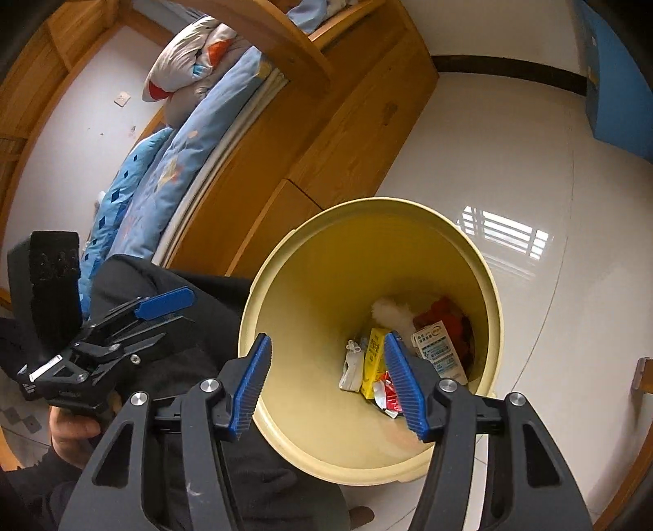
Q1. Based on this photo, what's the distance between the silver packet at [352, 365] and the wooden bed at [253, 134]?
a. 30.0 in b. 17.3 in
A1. b. 17.3 in

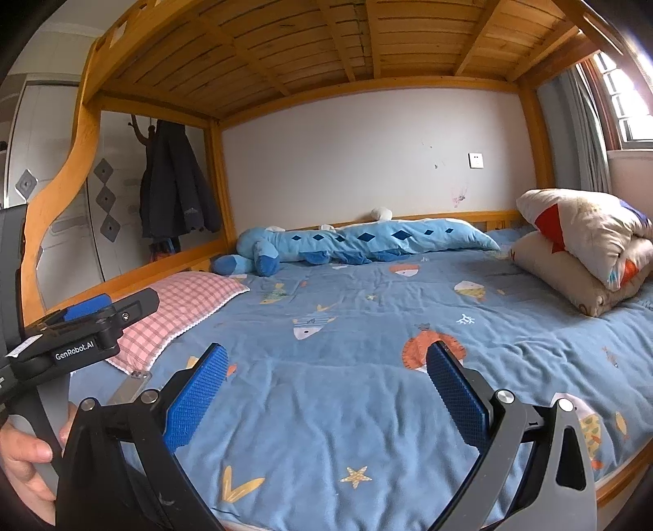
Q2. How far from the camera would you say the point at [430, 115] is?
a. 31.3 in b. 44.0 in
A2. b. 44.0 in

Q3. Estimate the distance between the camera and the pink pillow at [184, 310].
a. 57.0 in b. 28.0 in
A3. b. 28.0 in

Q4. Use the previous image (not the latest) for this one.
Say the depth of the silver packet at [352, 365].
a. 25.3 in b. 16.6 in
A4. b. 16.6 in

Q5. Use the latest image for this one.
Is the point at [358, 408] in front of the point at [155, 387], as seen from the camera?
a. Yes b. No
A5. a. Yes

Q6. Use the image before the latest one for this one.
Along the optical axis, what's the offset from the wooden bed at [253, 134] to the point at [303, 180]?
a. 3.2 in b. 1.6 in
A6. a. 3.2 in

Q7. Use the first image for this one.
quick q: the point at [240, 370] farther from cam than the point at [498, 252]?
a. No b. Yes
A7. a. No

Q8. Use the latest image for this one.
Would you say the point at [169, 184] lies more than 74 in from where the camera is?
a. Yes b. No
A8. b. No

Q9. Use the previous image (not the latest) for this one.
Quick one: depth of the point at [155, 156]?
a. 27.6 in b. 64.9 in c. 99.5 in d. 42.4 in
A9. d. 42.4 in

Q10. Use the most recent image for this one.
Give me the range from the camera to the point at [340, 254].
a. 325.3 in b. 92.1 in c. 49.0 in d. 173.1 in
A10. c. 49.0 in

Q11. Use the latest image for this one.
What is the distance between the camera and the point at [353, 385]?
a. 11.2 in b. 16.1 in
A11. b. 16.1 in

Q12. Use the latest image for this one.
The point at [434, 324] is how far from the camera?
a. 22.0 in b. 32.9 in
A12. a. 22.0 in

